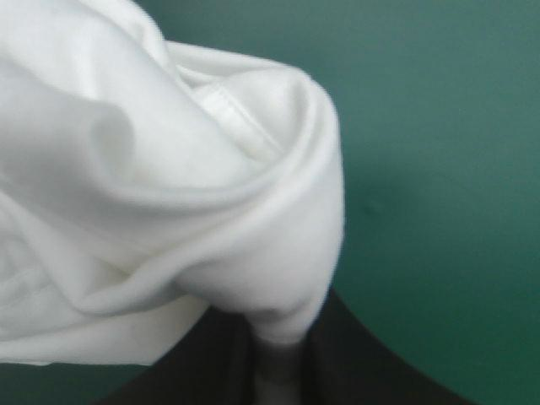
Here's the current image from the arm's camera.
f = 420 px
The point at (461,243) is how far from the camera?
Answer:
15.3 centimeters
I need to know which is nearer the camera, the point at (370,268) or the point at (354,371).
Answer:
The point at (354,371)
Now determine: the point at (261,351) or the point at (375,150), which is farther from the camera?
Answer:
The point at (375,150)
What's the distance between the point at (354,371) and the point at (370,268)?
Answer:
9.1 centimeters
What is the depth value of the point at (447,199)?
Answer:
14.9 centimeters
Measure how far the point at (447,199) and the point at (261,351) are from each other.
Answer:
9.0 centimeters
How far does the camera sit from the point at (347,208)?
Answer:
15.0 centimeters
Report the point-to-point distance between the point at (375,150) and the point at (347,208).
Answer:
2.3 centimeters
